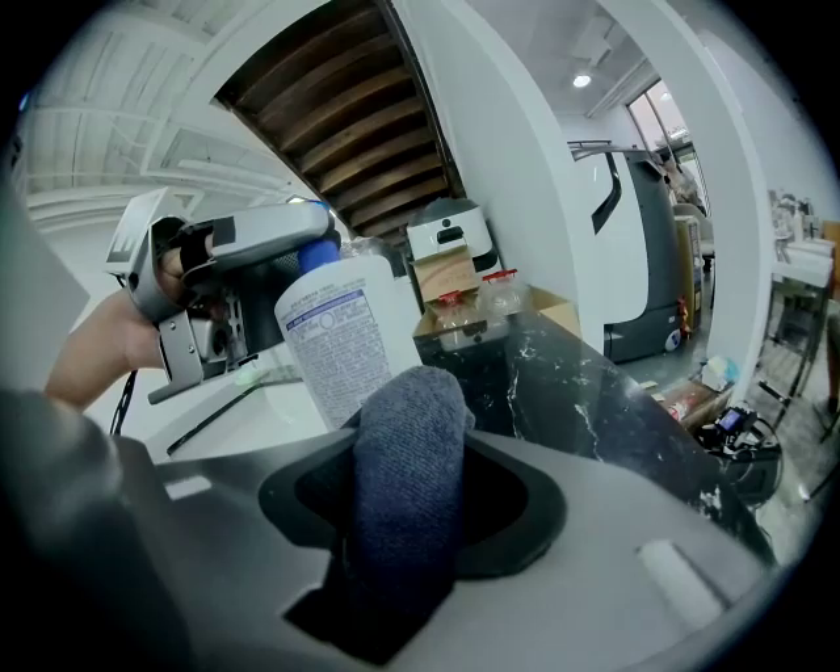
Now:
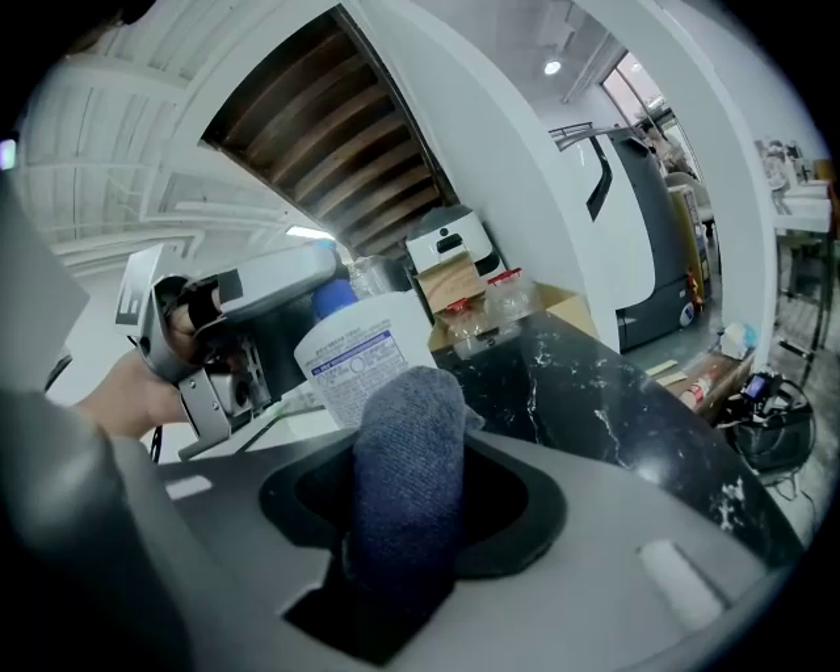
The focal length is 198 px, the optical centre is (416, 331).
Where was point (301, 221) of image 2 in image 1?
[303, 192]
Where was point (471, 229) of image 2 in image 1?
[474, 224]
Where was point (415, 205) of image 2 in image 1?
[421, 192]
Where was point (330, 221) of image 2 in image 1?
[332, 196]
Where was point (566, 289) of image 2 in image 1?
[558, 295]
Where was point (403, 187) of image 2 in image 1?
[412, 172]
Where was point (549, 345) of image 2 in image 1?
[535, 341]
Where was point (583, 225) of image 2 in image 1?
[585, 236]
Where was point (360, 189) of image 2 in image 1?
[367, 169]
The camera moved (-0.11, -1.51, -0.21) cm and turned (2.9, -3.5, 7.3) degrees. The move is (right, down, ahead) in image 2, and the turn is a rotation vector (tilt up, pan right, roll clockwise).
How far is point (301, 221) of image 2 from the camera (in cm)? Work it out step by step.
In image 1: (303, 192)
Lens distortion: too large to triangulate
Estimated depth: about 245.1 cm
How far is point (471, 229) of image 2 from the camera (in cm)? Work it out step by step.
In image 1: (474, 224)
Lens distortion: too large to triangulate
Estimated depth: about 111.0 cm
